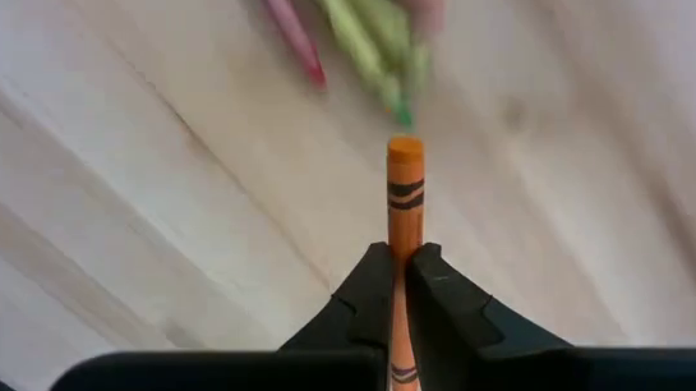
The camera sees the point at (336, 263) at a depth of 179 millimetres.
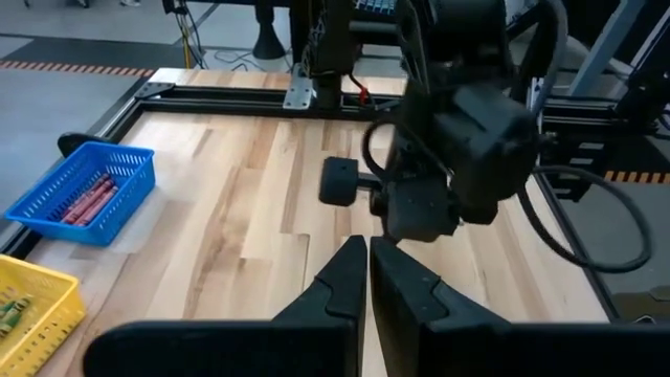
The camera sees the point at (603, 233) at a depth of 1611 millimetres.
